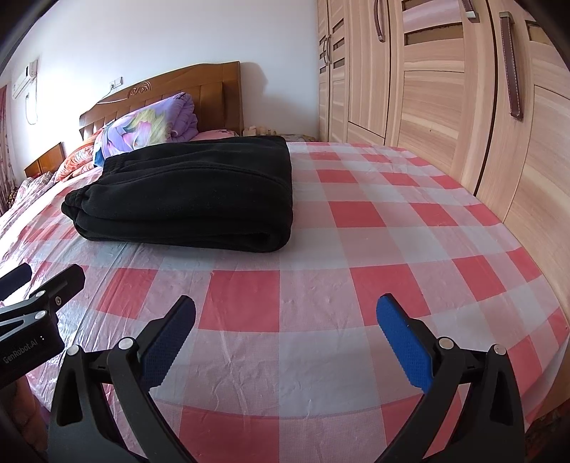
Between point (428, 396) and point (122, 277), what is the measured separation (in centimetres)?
24.7

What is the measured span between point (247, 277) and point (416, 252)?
16.5cm

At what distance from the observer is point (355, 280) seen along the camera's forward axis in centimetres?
17.2

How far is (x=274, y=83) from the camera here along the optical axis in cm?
147.0

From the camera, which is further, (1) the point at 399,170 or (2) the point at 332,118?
(2) the point at 332,118

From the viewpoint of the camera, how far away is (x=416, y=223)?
0.759 ft

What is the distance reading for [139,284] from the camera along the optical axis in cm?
17.1

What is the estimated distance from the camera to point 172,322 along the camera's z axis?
8.1cm

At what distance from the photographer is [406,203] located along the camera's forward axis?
27.0 centimetres

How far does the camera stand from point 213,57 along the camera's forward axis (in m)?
1.29

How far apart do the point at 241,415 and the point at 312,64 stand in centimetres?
198.4

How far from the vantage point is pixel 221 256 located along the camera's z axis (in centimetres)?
20.0

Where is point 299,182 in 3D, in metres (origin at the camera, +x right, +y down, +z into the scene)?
(0.018, -0.081, 0.322)

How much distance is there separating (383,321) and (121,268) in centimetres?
24.5

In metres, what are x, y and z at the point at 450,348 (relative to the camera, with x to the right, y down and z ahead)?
(0.061, 0.042, 0.057)

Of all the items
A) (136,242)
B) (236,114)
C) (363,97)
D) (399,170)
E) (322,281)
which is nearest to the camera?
(322,281)

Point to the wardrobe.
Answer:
[445,89]

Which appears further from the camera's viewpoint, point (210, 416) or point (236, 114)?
point (236, 114)
